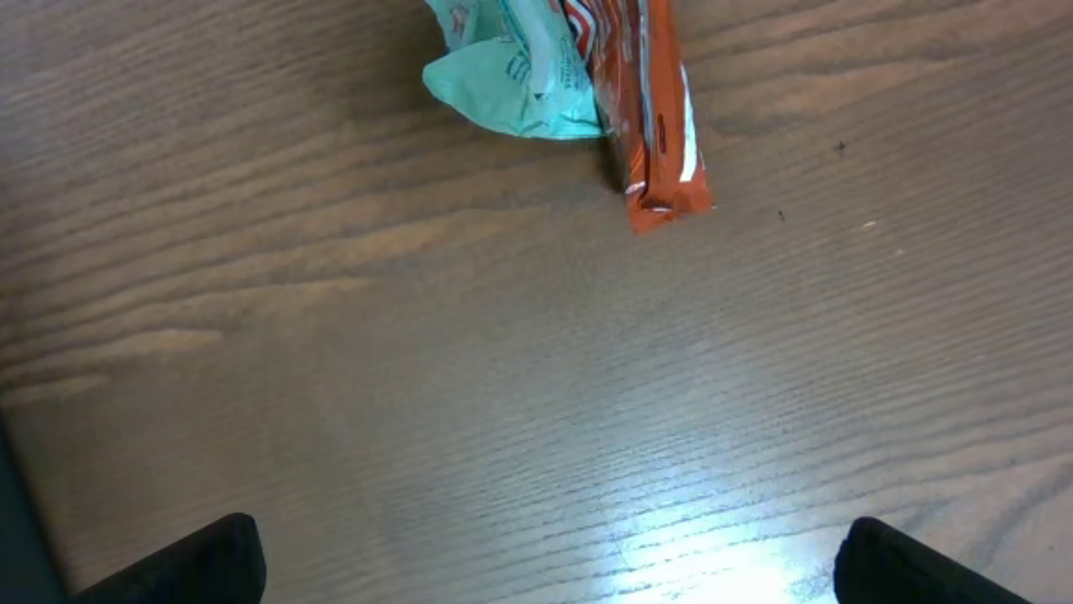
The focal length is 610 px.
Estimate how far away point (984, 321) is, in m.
0.261
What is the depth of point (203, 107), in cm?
27.1
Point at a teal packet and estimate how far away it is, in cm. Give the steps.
Location: (509, 77)
Opposite edges: (425, 69), (585, 69)
Size in the image = 585 - 425 = 160 px
Actual size ≈ 6.4 cm
Depth = focal length × actual size / size in the image = 610 × 6.4 / 160 = 24.4 cm
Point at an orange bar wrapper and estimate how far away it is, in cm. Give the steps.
Location: (624, 30)
Opposite edges: (600, 117), (689, 90)
Size in the image = √((689 - 600)² + (117 - 90)²) = 93 px
Actual size ≈ 3.6 cm
Depth = focal length × actual size / size in the image = 610 × 3.6 / 93 = 23.6 cm
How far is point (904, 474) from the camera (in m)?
0.267
